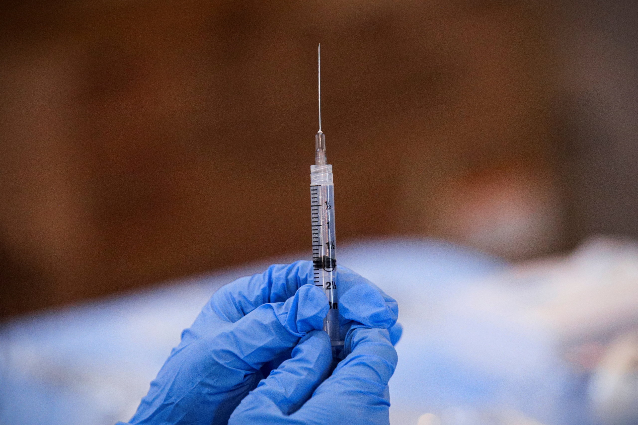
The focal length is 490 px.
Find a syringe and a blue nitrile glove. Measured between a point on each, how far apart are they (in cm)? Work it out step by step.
Syringe: pixel (325, 228), depth ≈ 22.1 cm
Blue nitrile glove: pixel (328, 394), depth ≈ 18.4 cm
Difference in the image plane ≈ 6.2 cm
Depth difference = 22.1 - 18.4 = 3.7 cm
Straight-line distance = √(difference in the image plane² + depth difference²) = √(6.2² + 3.7²) = 7.2 cm
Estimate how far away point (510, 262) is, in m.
0.325
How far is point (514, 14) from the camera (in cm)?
32.6
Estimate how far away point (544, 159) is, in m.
0.323
